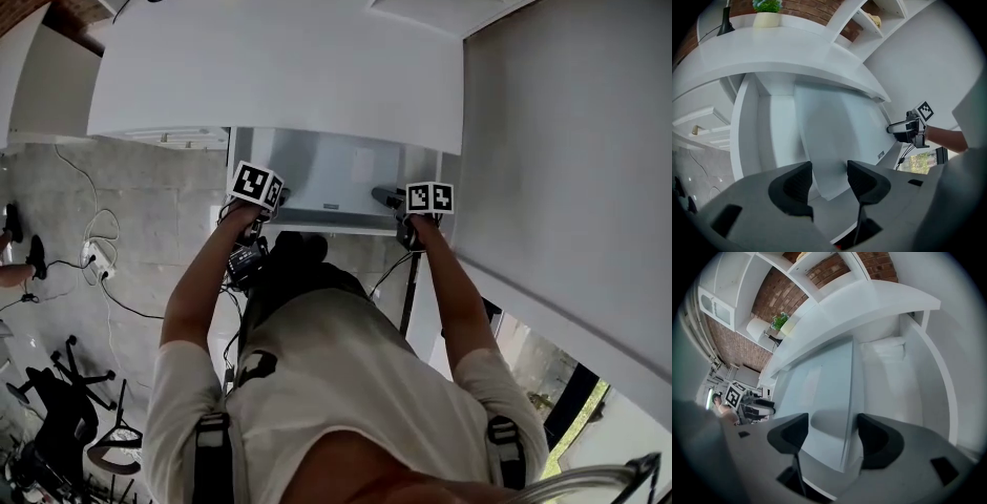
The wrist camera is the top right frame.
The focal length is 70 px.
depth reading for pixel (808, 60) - 10 cm.
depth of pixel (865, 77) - 23 cm.
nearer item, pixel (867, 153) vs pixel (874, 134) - Pixel (867, 153).
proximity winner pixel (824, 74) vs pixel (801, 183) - Pixel (801, 183).
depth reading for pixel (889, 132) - 19 cm.
